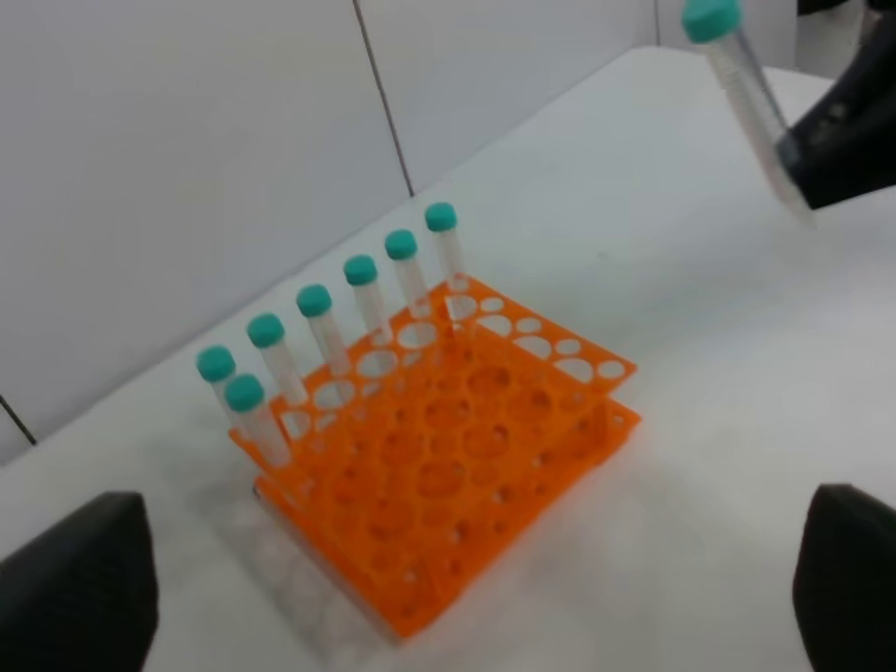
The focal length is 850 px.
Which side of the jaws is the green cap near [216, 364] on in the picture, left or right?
left
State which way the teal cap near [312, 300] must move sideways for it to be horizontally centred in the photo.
right
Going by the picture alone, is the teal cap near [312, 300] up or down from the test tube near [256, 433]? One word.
up
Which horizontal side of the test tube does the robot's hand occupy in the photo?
right
